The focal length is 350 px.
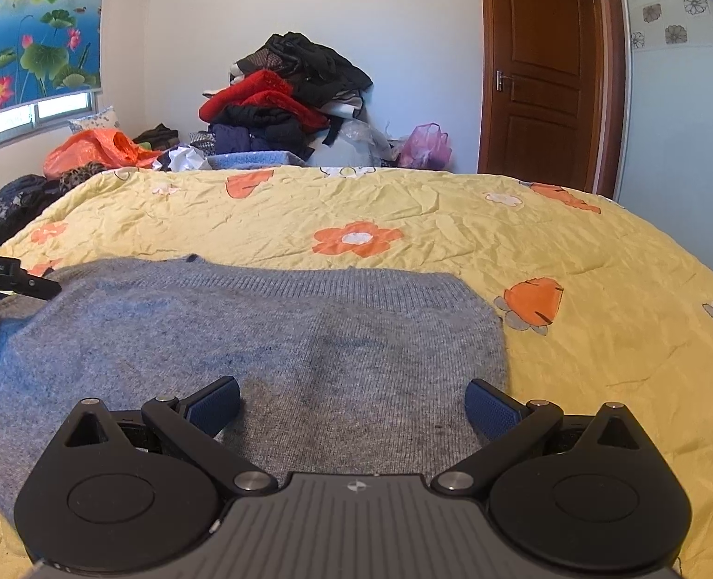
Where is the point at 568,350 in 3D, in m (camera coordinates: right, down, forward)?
(0.142, 0.040, 0.198)

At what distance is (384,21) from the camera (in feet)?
5.873

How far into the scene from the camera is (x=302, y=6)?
1785 millimetres

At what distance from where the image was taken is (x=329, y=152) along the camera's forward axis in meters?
1.755

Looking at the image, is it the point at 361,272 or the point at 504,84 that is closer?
the point at 361,272

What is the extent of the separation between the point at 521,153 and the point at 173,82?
2704 millimetres

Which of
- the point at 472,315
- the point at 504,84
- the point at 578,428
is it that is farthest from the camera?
the point at 504,84

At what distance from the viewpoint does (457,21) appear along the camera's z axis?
5.612ft

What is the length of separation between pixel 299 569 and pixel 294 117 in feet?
6.051

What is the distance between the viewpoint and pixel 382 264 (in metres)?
0.315

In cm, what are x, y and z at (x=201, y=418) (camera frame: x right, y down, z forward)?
(-4.8, 4.0, 9.4)

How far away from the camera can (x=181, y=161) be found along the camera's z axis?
80.8 centimetres

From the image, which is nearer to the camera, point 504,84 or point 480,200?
point 480,200

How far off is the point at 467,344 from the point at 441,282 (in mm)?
86

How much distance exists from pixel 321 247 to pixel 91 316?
228 mm

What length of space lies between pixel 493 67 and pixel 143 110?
8.985ft

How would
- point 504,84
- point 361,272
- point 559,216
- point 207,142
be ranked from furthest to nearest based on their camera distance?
1. point 504,84
2. point 207,142
3. point 559,216
4. point 361,272

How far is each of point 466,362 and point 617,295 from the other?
0.684 feet

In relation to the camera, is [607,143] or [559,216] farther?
[607,143]

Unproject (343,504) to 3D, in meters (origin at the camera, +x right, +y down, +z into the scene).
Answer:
(-0.002, 0.036, 0.050)

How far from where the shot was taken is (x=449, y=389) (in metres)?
0.151

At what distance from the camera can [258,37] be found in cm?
192.6

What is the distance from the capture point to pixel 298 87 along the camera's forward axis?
1637 mm
